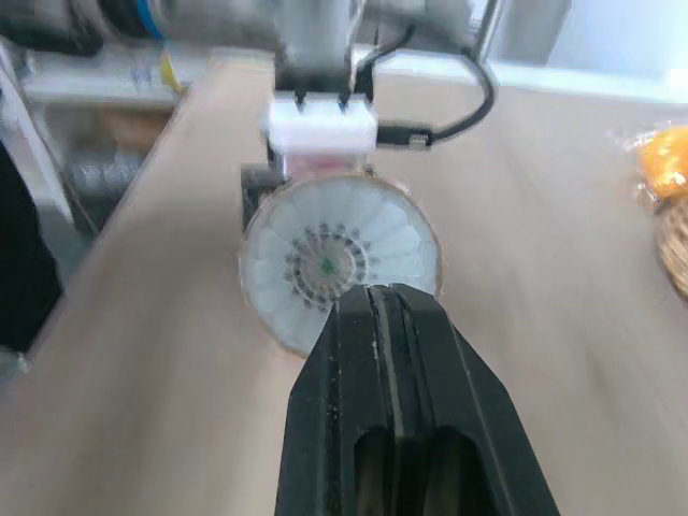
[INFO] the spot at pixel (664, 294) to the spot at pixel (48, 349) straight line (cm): 44
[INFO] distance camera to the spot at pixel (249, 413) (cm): 23
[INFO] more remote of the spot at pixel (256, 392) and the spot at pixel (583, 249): spot at pixel (583, 249)
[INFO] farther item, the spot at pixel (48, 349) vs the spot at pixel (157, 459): spot at pixel (48, 349)
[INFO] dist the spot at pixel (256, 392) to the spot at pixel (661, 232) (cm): 36
